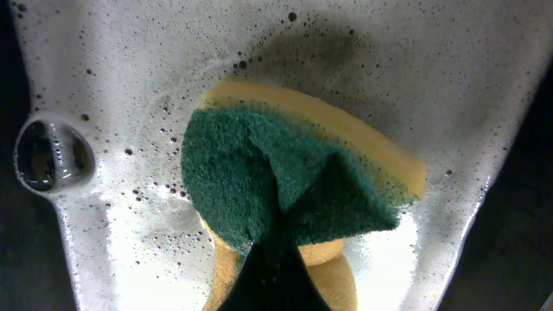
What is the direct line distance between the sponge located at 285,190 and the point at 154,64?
roughly 6.2 cm
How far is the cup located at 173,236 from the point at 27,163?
I can't find the cup in this picture.
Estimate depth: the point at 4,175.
Approximately 9.4 cm.
